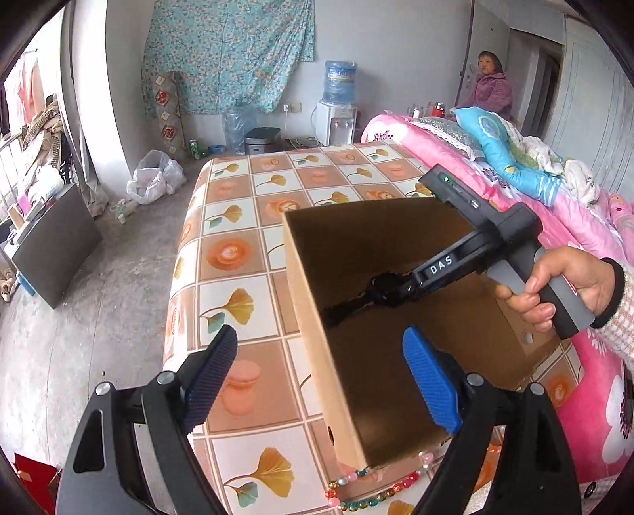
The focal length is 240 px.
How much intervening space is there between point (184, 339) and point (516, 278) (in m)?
0.356

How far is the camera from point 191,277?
324 mm

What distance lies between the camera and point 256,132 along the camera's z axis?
1627 mm

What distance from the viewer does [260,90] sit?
63.77 inches

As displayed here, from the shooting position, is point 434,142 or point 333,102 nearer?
point 434,142

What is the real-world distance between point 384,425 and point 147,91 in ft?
7.483

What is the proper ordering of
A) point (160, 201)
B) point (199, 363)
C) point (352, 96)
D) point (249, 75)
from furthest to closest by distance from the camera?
point (352, 96), point (249, 75), point (160, 201), point (199, 363)

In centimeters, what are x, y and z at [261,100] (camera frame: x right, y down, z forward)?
(-47.2, -140.0, 167.4)

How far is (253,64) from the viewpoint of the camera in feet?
4.684

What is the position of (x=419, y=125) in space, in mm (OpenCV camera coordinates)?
(375, -523, 739)

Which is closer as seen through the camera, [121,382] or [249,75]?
[121,382]

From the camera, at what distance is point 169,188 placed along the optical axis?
4.432ft

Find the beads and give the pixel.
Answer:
(372, 487)

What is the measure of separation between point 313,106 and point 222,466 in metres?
2.377

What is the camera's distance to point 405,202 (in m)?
0.268

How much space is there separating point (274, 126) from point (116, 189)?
1.419 meters

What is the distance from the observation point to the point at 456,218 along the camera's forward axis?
30.4 centimetres

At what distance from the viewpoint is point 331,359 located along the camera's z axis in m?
0.135
